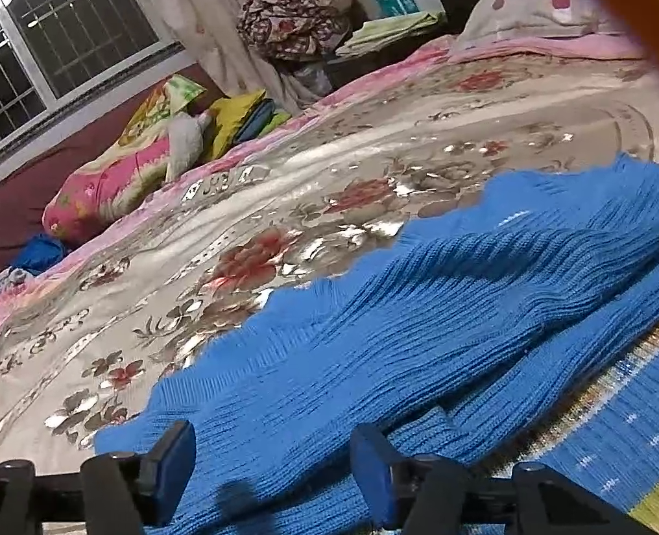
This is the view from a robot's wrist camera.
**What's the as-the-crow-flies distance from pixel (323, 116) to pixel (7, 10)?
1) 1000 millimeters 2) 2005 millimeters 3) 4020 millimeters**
2)

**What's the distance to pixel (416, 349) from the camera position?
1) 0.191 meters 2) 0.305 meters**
1)

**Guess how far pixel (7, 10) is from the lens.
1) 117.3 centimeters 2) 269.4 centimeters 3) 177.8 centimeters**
3)

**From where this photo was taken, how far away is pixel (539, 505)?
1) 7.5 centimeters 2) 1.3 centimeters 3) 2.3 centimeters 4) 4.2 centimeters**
1)

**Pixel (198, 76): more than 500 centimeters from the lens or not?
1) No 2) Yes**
1)

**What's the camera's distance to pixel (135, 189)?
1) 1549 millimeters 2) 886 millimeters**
1)

